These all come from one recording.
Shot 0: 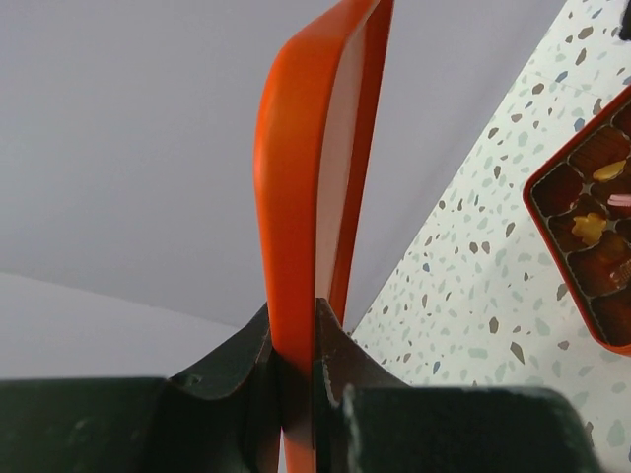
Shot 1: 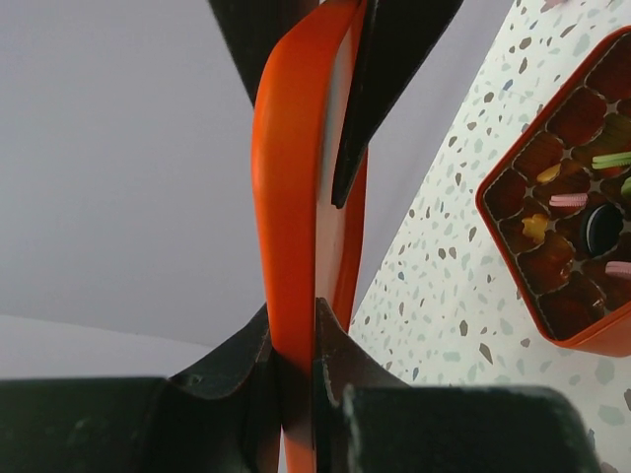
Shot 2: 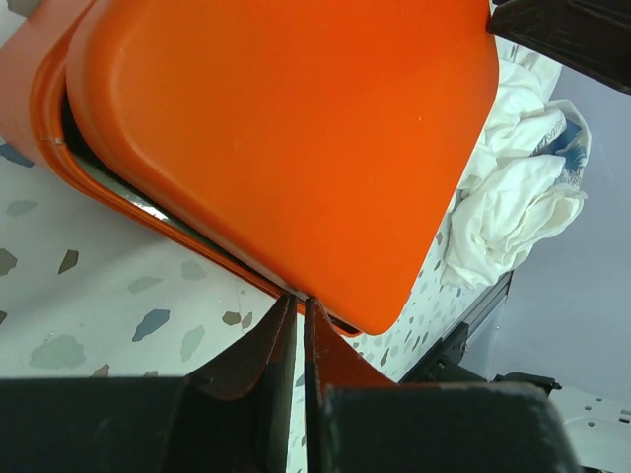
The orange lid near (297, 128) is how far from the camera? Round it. By my estimate, the orange lid near (297, 128) is 5 inches from the camera.
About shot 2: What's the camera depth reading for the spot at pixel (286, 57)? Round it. The camera sees the spot at pixel (286, 57) at a depth of 5 inches.
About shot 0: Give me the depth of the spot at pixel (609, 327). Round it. The spot at pixel (609, 327) sits 11 inches from the camera.
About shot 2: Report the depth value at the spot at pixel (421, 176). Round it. The spot at pixel (421, 176) appears at a camera distance of 7 inches.
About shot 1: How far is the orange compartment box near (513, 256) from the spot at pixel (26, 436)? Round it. The orange compartment box near (513, 256) and the spot at pixel (26, 436) sit about 14 inches from each other.
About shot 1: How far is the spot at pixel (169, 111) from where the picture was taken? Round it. The camera is separated from the spot at pixel (169, 111) by 21 inches.
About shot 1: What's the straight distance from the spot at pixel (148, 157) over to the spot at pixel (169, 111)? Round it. The direct distance between the spot at pixel (148, 157) and the spot at pixel (169, 111) works out to 3 inches.
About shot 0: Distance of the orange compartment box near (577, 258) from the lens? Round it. From the lens, the orange compartment box near (577, 258) is about 12 inches away.
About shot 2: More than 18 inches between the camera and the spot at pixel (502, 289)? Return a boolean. True
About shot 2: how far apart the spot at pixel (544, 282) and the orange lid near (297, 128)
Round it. Going straight from the spot at pixel (544, 282) to the orange lid near (297, 128) covers 26 inches.
